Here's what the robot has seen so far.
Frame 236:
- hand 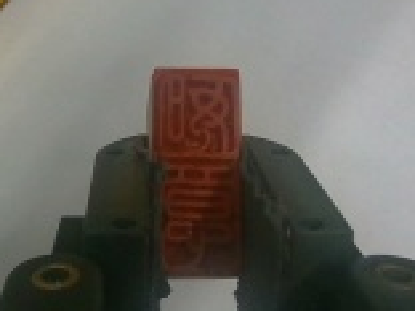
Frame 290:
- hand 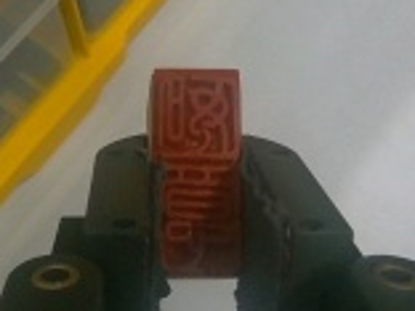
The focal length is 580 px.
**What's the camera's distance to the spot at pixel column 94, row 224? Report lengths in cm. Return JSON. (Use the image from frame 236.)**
{"value_cm": 7.9}

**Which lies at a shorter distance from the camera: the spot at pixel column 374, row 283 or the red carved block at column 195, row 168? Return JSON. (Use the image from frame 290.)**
{"value": "spot at pixel column 374, row 283"}

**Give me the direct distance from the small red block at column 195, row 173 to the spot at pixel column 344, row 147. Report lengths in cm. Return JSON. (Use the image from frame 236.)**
{"value_cm": 11.8}

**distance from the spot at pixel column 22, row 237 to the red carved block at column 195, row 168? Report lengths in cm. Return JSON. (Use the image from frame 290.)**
{"value_cm": 18.7}

